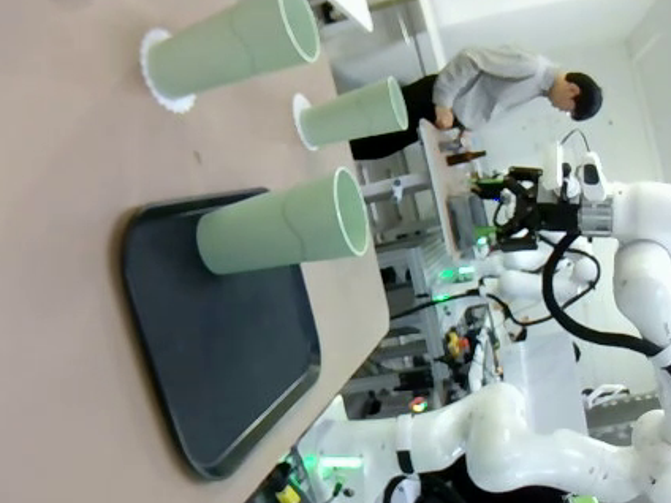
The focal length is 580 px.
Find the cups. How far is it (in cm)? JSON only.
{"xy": [287, 222], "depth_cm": 52.2}
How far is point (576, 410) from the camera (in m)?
2.36
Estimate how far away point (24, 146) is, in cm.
35.9
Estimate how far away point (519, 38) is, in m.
3.99
